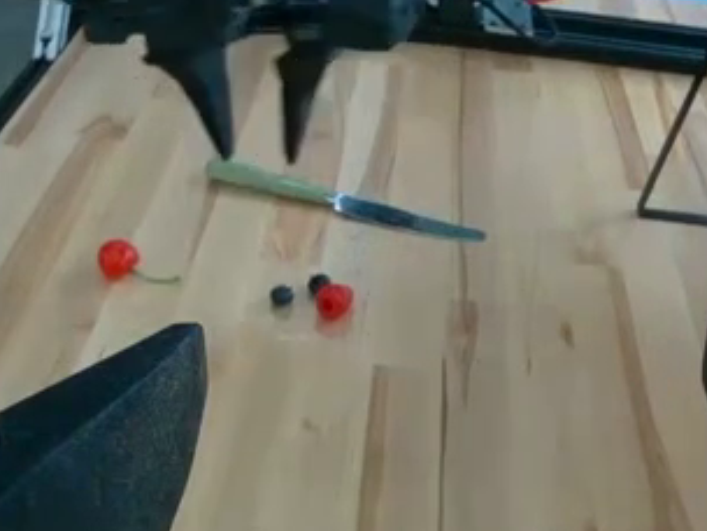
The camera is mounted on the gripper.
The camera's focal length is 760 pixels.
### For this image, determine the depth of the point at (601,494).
0.421 m

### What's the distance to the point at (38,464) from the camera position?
0.069 m

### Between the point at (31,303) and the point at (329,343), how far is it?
0.191 m

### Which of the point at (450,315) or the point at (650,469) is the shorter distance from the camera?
the point at (650,469)

